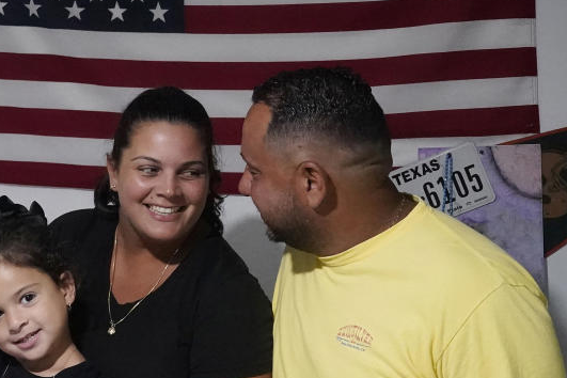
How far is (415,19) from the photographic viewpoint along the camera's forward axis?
9.60 feet

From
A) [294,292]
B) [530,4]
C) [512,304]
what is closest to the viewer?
[512,304]

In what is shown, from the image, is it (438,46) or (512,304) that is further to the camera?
(438,46)

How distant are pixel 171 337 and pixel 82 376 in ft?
0.67

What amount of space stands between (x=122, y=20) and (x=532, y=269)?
151 cm

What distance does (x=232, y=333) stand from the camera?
6.83 feet

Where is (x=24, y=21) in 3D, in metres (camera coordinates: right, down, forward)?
(-0.85, -0.55, 3.15)

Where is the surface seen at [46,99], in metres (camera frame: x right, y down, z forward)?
(-0.78, -0.29, 3.17)

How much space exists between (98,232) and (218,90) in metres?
0.83

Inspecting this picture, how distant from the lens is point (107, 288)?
2.29 meters

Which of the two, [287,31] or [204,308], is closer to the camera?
[204,308]

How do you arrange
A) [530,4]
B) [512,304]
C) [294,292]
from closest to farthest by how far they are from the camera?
[512,304]
[294,292]
[530,4]

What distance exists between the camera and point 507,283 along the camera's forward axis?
1.69 metres

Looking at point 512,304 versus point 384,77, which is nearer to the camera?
point 512,304

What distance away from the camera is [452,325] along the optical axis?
1684 millimetres

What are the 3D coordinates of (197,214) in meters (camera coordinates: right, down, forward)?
(-0.19, 0.06, 2.18)

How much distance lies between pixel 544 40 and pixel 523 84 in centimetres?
15

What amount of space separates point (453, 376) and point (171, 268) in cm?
79

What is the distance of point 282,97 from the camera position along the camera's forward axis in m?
1.91

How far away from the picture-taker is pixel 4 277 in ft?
7.02

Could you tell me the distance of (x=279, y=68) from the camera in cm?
305

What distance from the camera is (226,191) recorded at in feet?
10.1

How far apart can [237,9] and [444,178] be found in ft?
2.77
